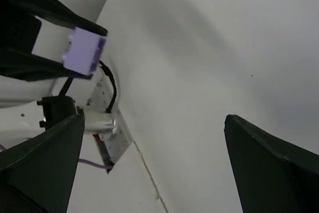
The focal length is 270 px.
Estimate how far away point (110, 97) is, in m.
0.639
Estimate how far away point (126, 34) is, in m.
0.631
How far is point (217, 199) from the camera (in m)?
0.409
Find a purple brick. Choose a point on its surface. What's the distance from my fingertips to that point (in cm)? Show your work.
Where the fingertips would meet: pixel (153, 119), depth ≈ 14.9 cm
Purple brick: pixel (85, 50), depth ≈ 20.3 cm
Forward = object depth - fingertip depth = 20.3 - 14.9 = 5.4 cm
Right of the fingertips ≈ -5.2 cm
Down from the fingertips ≈ -4.4 cm
Distance = √(forward² + right² + down²) = √(5.4² + (-5.2)² + (-4.4)²) = 8.7 cm
